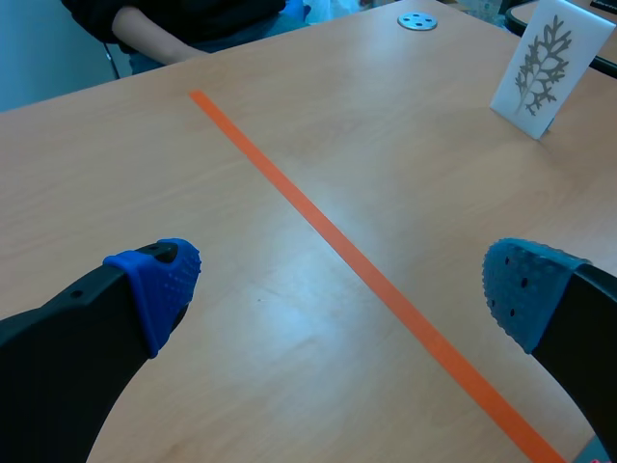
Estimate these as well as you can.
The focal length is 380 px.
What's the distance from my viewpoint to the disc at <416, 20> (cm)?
73.9cm

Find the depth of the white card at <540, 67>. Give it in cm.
47.0cm

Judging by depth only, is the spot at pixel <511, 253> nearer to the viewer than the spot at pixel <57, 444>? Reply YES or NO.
NO

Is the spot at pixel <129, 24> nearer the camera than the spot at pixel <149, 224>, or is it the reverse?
The spot at pixel <149, 224>

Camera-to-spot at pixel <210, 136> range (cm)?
49.1cm

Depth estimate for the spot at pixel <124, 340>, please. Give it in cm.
8.6cm

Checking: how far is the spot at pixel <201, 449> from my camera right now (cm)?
26.7cm

